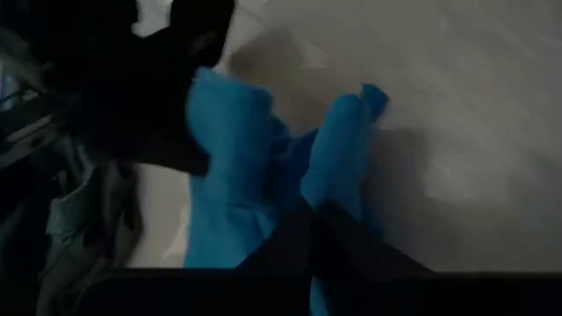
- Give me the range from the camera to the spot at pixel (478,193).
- ~4.6 in
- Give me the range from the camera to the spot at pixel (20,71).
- ~5.2 in
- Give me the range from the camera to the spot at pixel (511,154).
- ~4.3 in
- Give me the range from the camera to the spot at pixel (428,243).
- ~5.0 in
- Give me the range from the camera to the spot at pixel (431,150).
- ~5.1 in
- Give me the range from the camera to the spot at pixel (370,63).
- ~6.1 in
